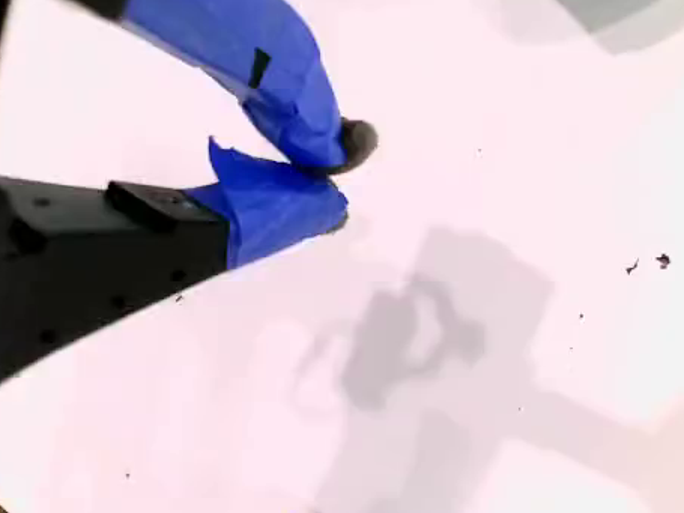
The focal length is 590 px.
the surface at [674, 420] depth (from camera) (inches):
6.2
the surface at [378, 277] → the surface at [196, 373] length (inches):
3.8
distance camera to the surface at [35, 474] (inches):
12.4
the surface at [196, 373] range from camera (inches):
10.0
